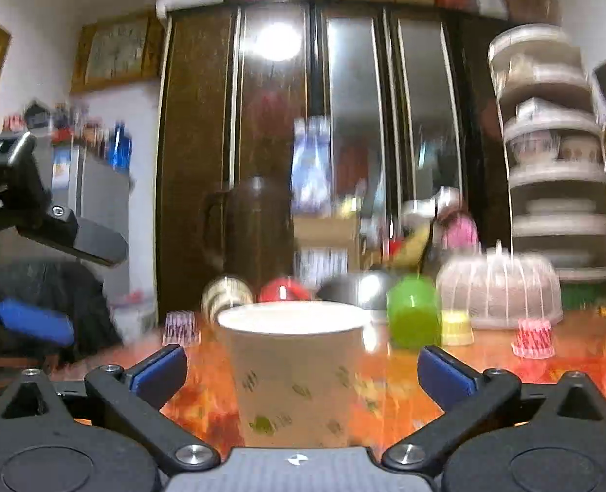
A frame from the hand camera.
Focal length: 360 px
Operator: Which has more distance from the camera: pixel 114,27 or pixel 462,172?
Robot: pixel 114,27
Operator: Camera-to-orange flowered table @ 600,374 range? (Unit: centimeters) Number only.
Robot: 22.8
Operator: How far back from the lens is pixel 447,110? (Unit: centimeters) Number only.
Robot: 132.7
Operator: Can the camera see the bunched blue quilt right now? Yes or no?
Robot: no
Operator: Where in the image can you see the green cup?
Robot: 413,311
